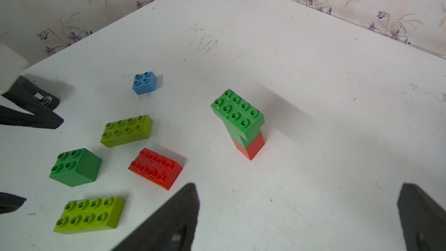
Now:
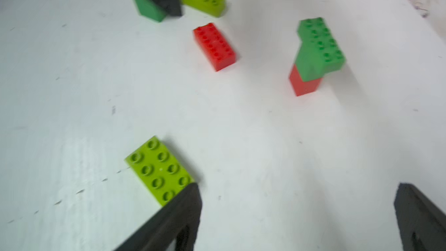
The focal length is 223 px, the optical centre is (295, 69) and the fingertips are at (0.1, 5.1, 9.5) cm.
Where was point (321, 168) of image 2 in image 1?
[298, 210]
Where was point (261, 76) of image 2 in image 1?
[212, 164]
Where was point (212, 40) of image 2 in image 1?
[150, 166]
